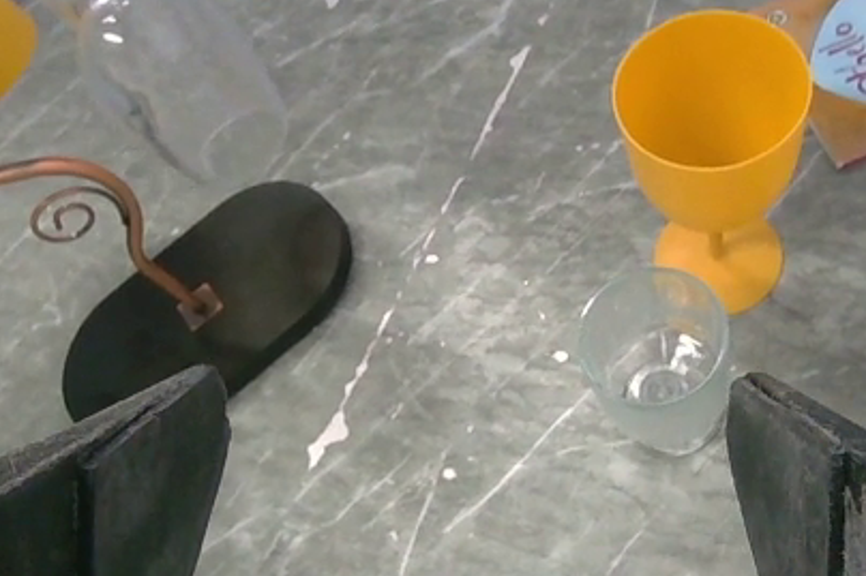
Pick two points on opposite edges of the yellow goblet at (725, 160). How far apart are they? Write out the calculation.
Physical size ≈ 7.4 cm
Endpoints: (627, 143), (792, 172)
Size in pixels = sqrt((792 - 627)^2 + (172 - 143)^2) = 168 px
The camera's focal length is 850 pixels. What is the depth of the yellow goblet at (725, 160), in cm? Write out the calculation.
Distance from the camera = focal length * physical size / size in pixels = 850 * 7.4 / 168 = 37.4 cm
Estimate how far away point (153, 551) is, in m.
0.12
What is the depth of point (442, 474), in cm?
48.9
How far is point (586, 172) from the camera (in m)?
0.55
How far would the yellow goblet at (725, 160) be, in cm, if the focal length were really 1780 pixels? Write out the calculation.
Distance from the camera = focal length * physical size / size in pixels = 1780 * 7.4 / 168 = 78.4 cm
